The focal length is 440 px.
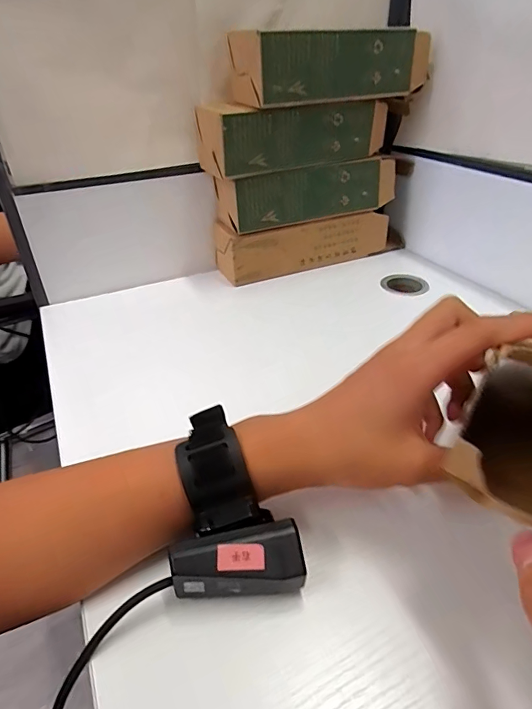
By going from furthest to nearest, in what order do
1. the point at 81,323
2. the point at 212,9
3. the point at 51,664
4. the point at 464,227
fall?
the point at 51,664, the point at 464,227, the point at 81,323, the point at 212,9

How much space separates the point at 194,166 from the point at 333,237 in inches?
7.84

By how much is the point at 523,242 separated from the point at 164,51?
0.510 metres

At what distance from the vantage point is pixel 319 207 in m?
0.563

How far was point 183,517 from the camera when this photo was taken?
9.59 inches

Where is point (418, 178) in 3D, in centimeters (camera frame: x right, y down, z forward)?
(21.2, -24.4, 61.4)

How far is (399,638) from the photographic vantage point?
0.226 m

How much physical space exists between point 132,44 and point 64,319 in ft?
1.017

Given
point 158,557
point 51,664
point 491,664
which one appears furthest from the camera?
point 51,664

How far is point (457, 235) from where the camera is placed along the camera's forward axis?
0.638 m

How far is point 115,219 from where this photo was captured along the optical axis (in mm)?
554

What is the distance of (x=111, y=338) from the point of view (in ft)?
1.845

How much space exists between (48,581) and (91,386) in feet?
1.166

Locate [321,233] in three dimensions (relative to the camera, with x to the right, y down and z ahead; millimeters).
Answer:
(73, -160, 584)

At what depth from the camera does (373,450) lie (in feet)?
0.773

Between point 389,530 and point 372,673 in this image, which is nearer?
point 372,673

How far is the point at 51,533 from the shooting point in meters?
0.231

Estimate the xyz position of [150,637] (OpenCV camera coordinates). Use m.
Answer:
(-0.060, 0.148, 0.232)

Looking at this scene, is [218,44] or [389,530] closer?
[389,530]

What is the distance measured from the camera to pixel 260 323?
0.589 metres

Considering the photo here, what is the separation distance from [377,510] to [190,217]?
455 millimetres

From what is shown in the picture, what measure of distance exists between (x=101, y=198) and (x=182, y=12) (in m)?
0.209

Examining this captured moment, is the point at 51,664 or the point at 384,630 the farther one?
the point at 51,664
